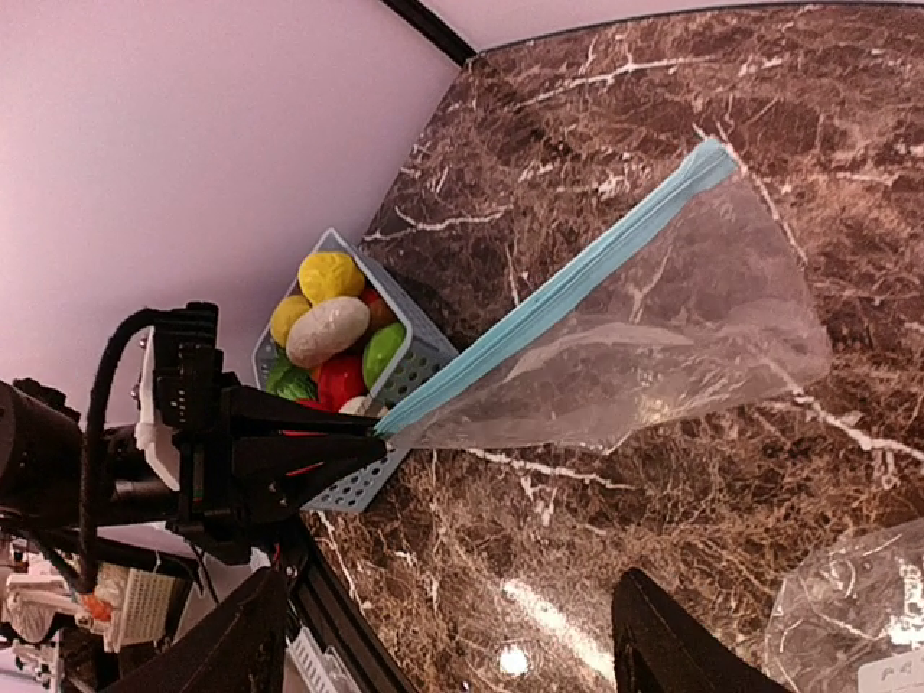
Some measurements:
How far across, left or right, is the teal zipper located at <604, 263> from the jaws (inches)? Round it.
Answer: I'd say 2 inches right.
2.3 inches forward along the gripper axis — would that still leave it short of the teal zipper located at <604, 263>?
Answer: Yes
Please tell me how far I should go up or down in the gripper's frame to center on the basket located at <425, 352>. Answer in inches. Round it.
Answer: It's 4 inches down in the gripper's frame.
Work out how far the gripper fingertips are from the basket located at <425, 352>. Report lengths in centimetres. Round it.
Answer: It measures 31 centimetres.
